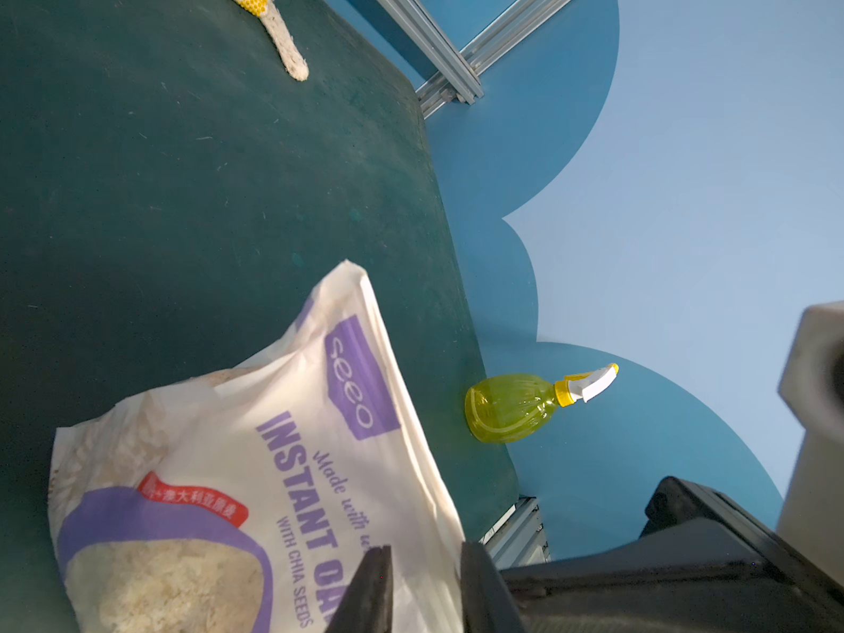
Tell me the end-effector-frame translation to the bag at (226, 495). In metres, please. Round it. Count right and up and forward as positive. [-0.08, -0.02, 0.03]
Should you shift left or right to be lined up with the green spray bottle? right
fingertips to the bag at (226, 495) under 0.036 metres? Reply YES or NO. NO
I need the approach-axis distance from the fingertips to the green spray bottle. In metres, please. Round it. 0.34
